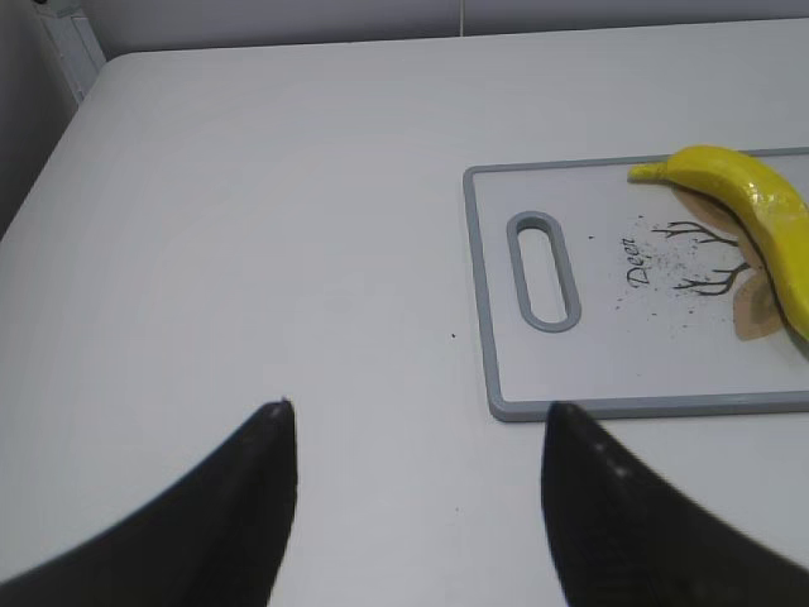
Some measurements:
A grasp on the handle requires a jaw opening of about 0.040 metres.
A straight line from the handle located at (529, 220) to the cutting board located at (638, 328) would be 0.116 metres long.
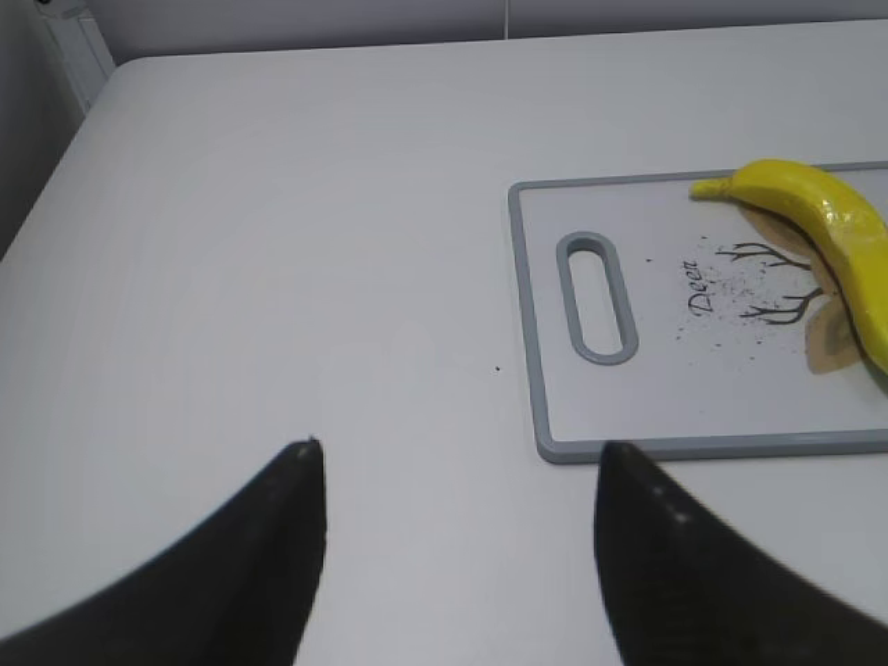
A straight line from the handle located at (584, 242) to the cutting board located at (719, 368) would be 0.124 metres long.
